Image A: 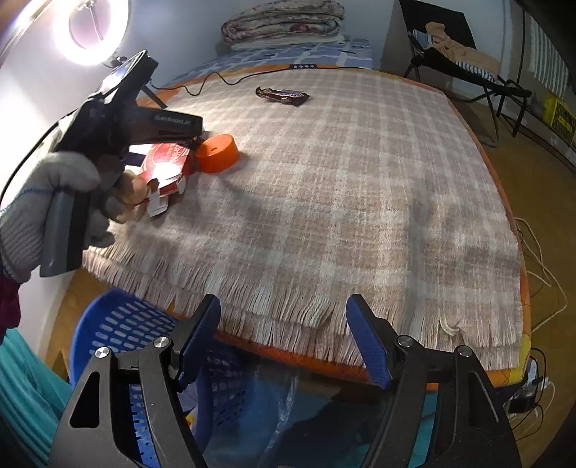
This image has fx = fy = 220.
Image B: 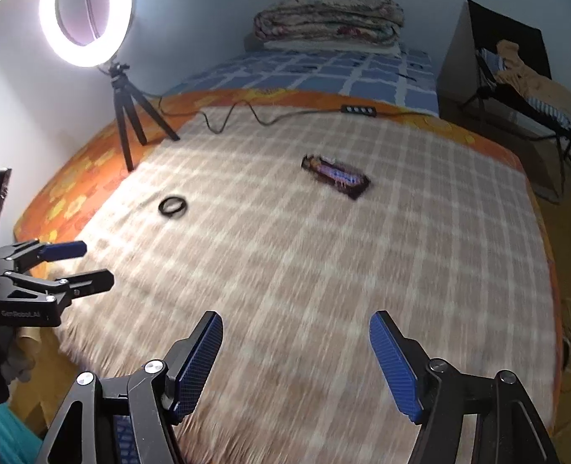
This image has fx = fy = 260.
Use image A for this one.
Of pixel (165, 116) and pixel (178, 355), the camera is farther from pixel (165, 116).
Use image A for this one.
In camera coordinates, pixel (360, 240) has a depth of 15.9 centimetres.
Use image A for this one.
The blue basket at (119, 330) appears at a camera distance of 26.1 centimetres.
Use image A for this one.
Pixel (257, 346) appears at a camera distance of 13.4 centimetres.
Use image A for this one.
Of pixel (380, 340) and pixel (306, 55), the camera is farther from pixel (306, 55).
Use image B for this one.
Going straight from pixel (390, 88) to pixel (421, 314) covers 63.8 centimetres.
